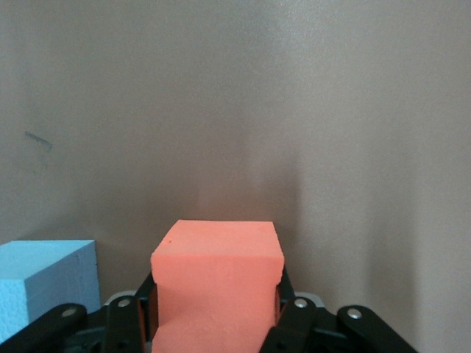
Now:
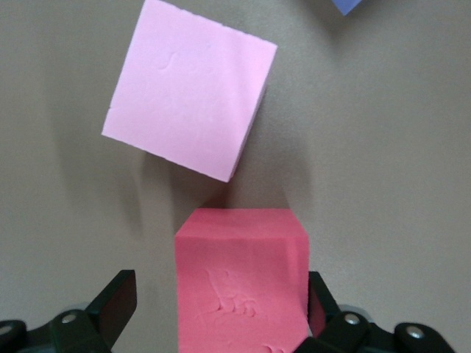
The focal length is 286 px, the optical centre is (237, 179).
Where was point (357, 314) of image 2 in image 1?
on the gripper
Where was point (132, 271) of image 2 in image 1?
on the gripper
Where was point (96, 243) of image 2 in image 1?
out of view
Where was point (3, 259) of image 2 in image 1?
out of view
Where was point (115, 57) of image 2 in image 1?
out of view
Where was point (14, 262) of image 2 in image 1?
out of view
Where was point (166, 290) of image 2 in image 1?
out of view
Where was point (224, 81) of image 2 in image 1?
out of view
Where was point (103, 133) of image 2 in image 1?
out of view
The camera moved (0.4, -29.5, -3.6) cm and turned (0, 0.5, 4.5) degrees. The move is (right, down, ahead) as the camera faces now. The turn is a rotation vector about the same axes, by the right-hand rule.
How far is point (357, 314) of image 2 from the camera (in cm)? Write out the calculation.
In image 1: it moves with the camera, so can't triangulate
Estimated depth ≈ 10.6 cm
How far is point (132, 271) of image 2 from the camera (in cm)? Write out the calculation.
In image 1: it moves with the camera, so can't triangulate
Estimated depth ≈ 14.6 cm
